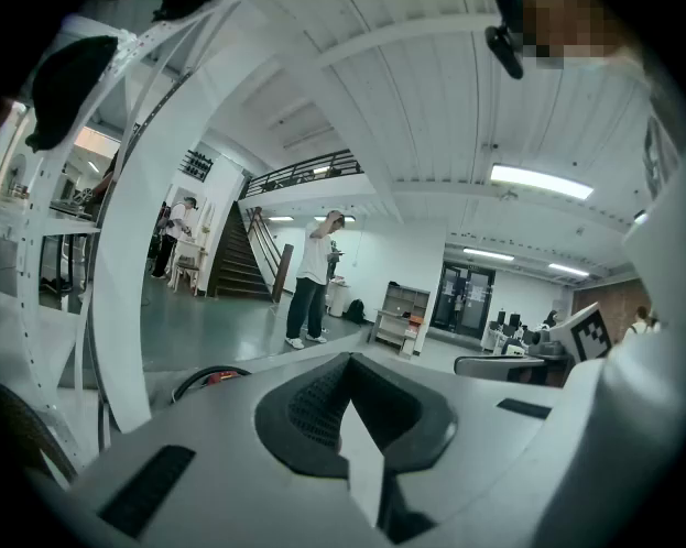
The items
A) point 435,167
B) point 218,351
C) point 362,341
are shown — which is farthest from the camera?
point 362,341

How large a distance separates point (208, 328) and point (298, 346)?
946 millimetres

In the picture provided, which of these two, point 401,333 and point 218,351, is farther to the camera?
point 401,333

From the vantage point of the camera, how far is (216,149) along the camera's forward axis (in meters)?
4.720

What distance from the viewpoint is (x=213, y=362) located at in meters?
0.920

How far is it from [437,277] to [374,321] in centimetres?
164.3

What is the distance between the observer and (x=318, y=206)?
4113 mm

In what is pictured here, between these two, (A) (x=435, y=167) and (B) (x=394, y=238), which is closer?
(A) (x=435, y=167)

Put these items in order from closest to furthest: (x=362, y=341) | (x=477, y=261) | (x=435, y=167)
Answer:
(x=435, y=167) → (x=362, y=341) → (x=477, y=261)

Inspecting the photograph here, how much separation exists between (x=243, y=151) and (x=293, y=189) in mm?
4576

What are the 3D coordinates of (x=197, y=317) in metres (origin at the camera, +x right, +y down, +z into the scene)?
(-1.604, 0.480, 1.463)

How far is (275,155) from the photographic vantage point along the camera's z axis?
6143 millimetres

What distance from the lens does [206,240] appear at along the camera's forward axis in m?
2.338

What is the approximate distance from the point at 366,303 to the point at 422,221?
7.458ft

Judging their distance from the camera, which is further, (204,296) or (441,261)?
(441,261)

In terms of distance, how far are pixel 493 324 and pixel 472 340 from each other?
0.872 meters

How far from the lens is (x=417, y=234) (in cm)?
347.7

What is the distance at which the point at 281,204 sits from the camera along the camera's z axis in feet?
13.653

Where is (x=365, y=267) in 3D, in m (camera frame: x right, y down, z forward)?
(0.527, -0.145, 3.932)

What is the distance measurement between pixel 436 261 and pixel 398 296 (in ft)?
3.646

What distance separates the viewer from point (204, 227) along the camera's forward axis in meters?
2.303

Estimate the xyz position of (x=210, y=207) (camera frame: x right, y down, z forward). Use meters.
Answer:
(-2.487, -1.252, 2.525)

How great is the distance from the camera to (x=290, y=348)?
157.2 cm
